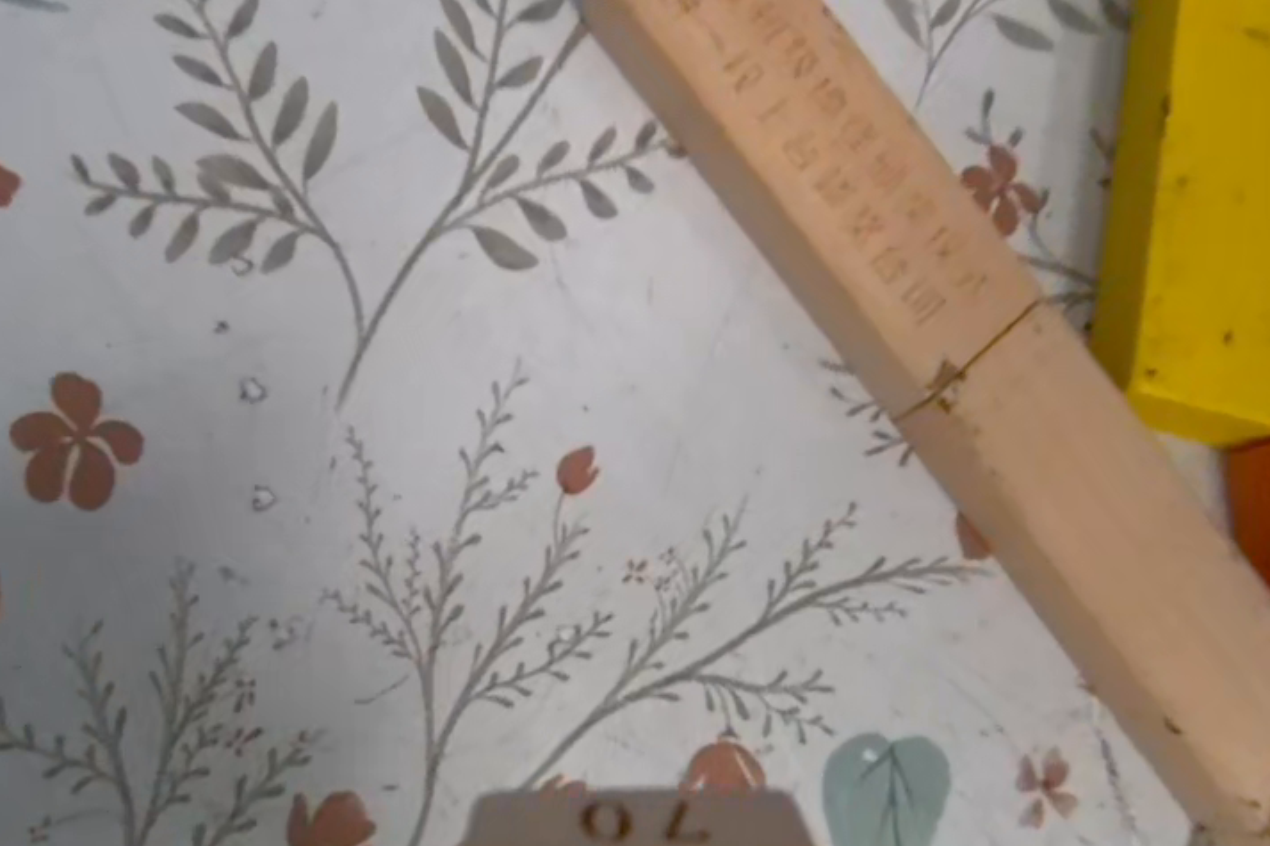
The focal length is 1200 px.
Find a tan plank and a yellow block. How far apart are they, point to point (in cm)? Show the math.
Tan plank: pixel (713, 25), depth ≈ 16.8 cm
Yellow block: pixel (1237, 56), depth ≈ 18.0 cm
Gap in the image plane ≈ 7.9 cm
Depth gap = 18.0 - 16.8 = 1.2 cm
Total distance = sqrt(gap in the image plane^2 + depth gap^2) = sqrt(7.9^2 + 1.2^2) = 8.0 cm
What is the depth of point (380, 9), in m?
0.17
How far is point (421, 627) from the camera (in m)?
0.17
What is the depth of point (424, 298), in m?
0.17
